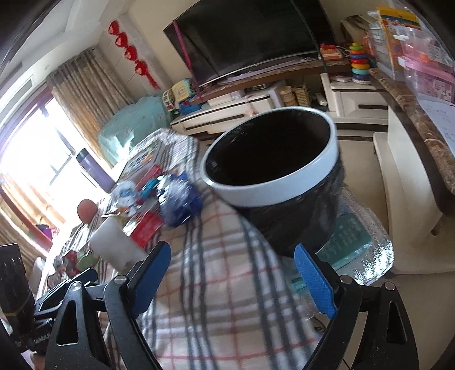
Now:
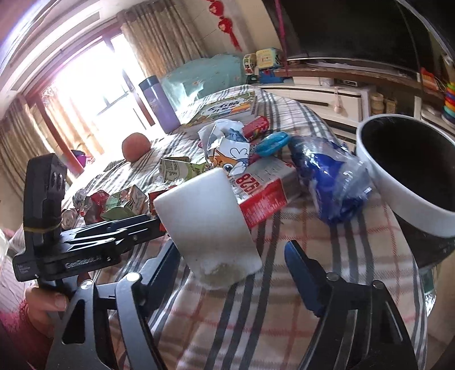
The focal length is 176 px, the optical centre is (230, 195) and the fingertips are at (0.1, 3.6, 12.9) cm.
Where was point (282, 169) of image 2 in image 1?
[152, 203]
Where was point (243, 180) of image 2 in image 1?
[138, 216]
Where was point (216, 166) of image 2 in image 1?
[122, 213]
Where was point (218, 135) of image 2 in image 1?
[117, 196]
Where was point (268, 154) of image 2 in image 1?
[146, 196]
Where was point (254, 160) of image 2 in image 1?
[142, 202]
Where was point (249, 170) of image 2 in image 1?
[140, 209]
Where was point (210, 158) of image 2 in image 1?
[117, 211]
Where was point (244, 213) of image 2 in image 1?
[139, 235]
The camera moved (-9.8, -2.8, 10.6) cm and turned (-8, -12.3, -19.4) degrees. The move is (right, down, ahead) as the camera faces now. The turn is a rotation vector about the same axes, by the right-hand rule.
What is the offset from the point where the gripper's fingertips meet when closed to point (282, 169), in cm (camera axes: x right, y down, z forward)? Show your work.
Match in image 1: (152, 203)
Lens distortion: too large to triangulate
Depth ≈ 14.8 cm
Right of the camera = (x - centre x) × depth / focal length = (282 - 230) × 14.8 / 176 = 4.4 cm
Down from the camera = (y - centre y) × depth / focal length = (169 - 195) × 14.8 / 176 = -2.2 cm
From the fingertips = (right, down, depth) - fingertips = (4.4, -2.2, 14.8) - (0.1, 3.6, 12.9) = (4.3, -5.8, 1.9) cm
If I closed now, would that point be between the fingertips? no
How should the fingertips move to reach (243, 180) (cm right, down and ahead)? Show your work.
Match in image 1: (138, 216)
Lens distortion: too large to triangulate
Depth ≈ 15.6 cm
Right of the camera = (x - centre x) × depth / focal length = (243 - 230) × 15.6 / 176 = 1.2 cm
Down from the camera = (y - centre y) × depth / focal length = (180 - 195) × 15.6 / 176 = -1.3 cm
From the fingertips = (right, down, depth) - fingertips = (1.2, -1.3, 15.6) - (0.1, 3.6, 12.9) = (1.1, -4.9, 2.7) cm
If I closed now, would that point be between the fingertips? no
